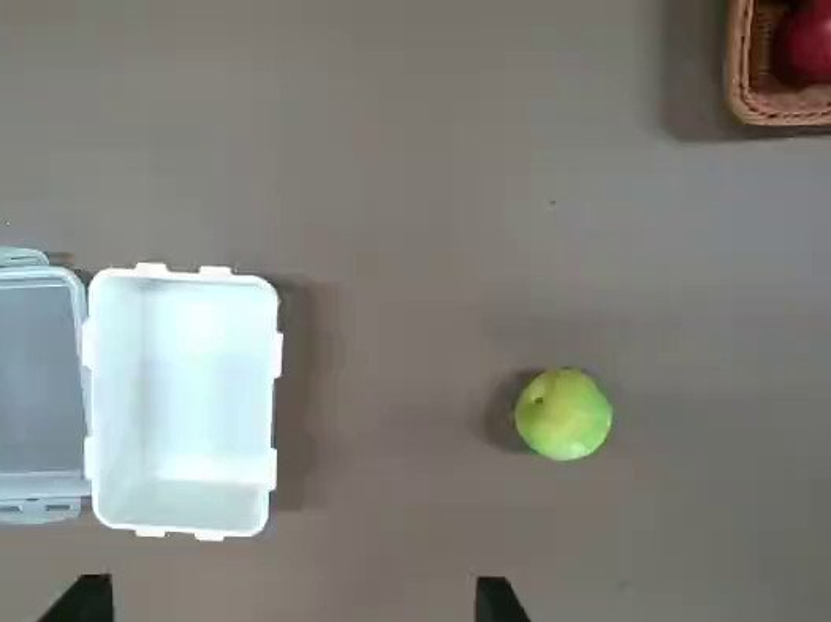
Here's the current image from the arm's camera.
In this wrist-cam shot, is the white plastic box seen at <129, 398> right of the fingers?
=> no
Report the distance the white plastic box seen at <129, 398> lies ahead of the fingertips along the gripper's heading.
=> approx. 41.0 cm
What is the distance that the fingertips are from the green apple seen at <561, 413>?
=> approx. 44.7 cm
